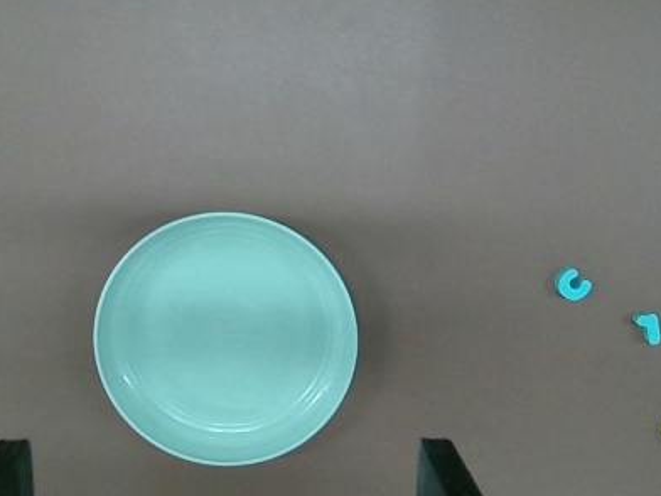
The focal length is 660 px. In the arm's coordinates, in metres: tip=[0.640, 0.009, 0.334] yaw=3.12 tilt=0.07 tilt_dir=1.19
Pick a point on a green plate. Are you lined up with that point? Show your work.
Green plate: at (226, 321)
Where the gripper would land: (266, 222)
Error right in the picture ≈ -0.032 m
Error up in the picture ≈ -0.081 m
Picture right, in the arm's axes = (cos(yaw), sin(yaw)) = (cos(3.12), sin(3.12)) = (-1.000, 0.022)
Picture up, in the arm's axes = (-sin(yaw), cos(yaw)) = (-0.022, -1.000)
Move = error right · picture right + error up · picture up = -0.032 · (-1.000, 0.022) + (-0.081) · (-0.022, -1.000) = (0.034, 0.080) m
Goal = tip + move = (0.640, 0.009) + (0.034, 0.080) = (0.674, 0.089) m
Length of the move = √(0.034² + 0.080²) = 0.087 m
Lined up (within 0.02 m)? 0.087 ≥ 0.02, so no
